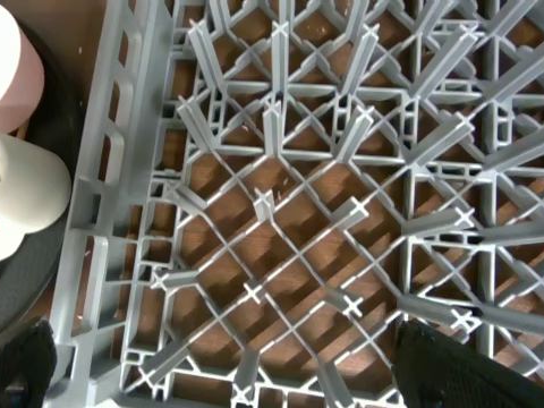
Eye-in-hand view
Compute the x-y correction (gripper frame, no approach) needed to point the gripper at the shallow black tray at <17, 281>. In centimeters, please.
You'd move 18.1 centimeters left and 12.3 centimeters down.
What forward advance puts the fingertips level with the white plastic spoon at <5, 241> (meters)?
Looks like 0.203 meters.
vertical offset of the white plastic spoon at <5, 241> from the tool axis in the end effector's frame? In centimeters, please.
The gripper should go 9.2 centimeters down.
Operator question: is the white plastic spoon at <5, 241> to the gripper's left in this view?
yes
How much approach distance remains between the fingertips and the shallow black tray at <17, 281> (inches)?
The shallow black tray at <17, 281>: 7.4 inches.
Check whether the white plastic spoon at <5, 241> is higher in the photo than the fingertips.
Yes.
